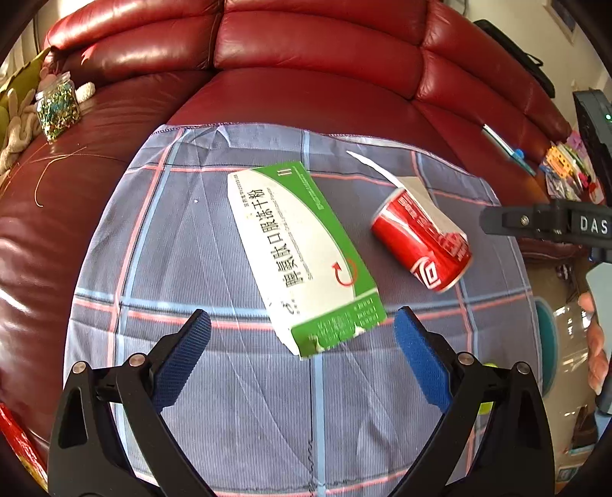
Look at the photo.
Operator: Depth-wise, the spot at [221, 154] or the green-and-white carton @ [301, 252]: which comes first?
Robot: The green-and-white carton @ [301, 252]
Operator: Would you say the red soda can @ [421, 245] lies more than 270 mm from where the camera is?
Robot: No
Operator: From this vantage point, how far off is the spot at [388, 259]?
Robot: 218 mm
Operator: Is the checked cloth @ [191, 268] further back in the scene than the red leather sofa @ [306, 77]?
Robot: No
